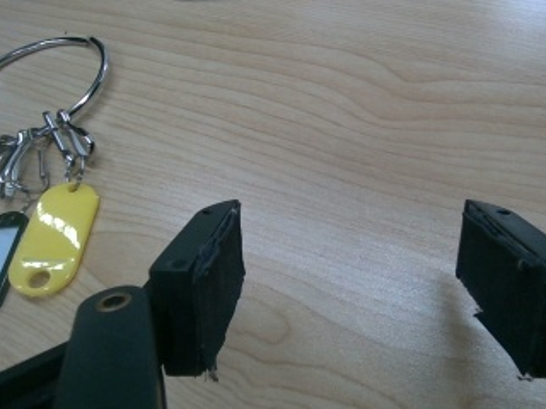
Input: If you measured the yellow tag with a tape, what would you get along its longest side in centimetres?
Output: 4.6 centimetres
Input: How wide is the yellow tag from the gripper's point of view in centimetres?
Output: 2.4 centimetres
